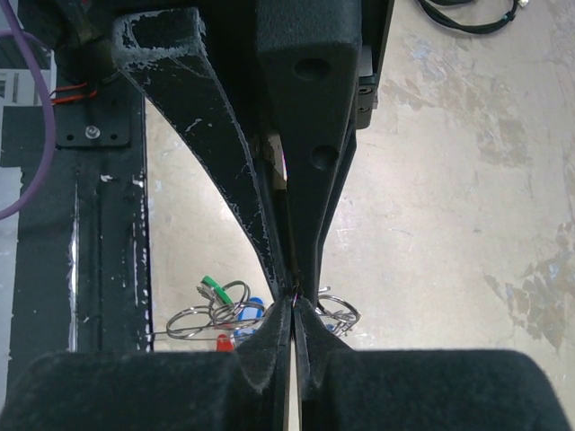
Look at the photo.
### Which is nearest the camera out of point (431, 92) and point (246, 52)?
point (246, 52)

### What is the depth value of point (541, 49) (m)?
0.581

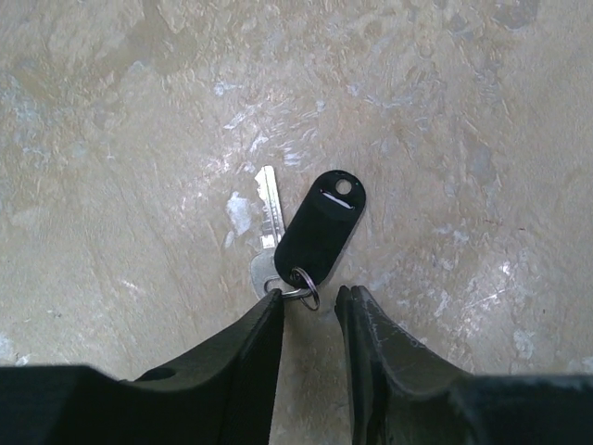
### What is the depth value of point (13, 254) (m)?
0.168

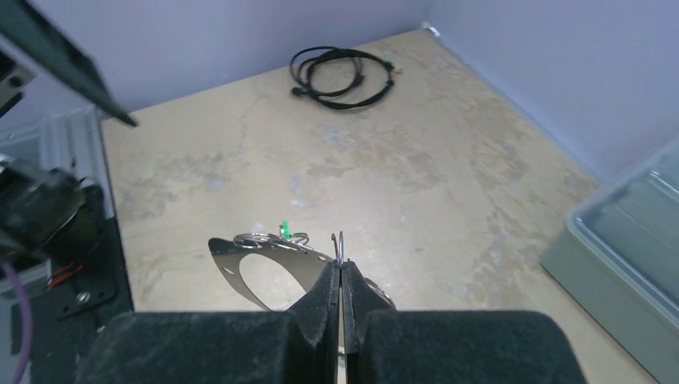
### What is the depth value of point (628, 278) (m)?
0.358

